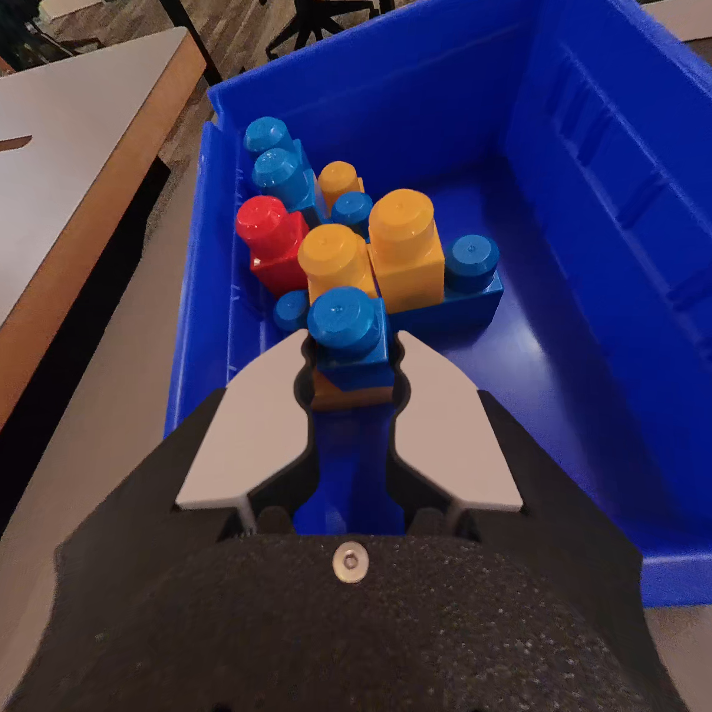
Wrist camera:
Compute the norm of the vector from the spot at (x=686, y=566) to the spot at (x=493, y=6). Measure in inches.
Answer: 10.9in
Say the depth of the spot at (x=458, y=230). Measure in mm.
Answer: 228mm
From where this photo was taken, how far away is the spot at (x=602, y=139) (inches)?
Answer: 5.8in
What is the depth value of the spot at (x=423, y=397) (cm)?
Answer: 9.0cm
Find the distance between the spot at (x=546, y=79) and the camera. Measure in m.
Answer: 0.177m
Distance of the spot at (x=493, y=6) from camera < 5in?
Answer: No
